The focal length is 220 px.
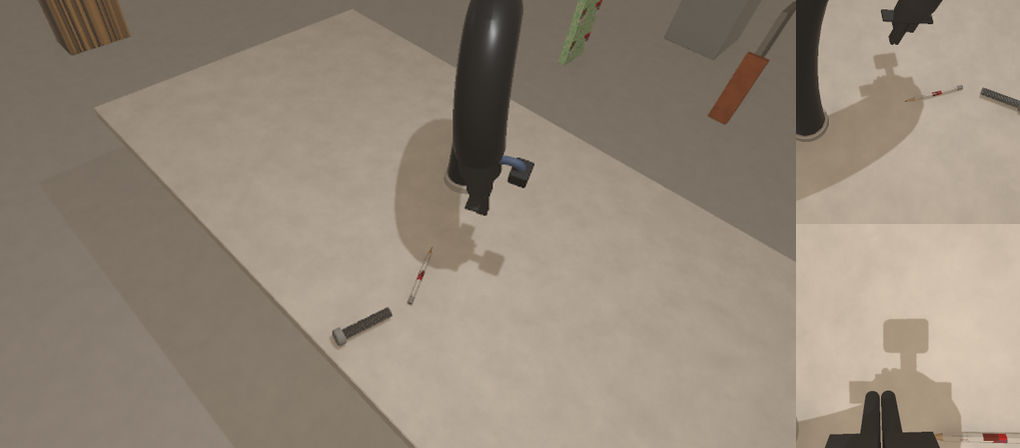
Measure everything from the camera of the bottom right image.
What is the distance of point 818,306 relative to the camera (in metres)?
0.292

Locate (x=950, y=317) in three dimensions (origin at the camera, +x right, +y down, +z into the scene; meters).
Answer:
(0.048, -0.021, 0.269)

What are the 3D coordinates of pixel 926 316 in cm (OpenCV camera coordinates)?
(2.0, -2.4, 27.3)

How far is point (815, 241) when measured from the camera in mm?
292

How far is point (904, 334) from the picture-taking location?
0.907ft

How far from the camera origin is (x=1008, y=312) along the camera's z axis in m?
0.261

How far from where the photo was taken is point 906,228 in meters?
0.275

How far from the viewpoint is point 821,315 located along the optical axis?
29.1cm

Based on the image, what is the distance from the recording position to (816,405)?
11.56 inches

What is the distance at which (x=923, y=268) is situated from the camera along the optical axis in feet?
0.895

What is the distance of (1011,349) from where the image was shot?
261 mm
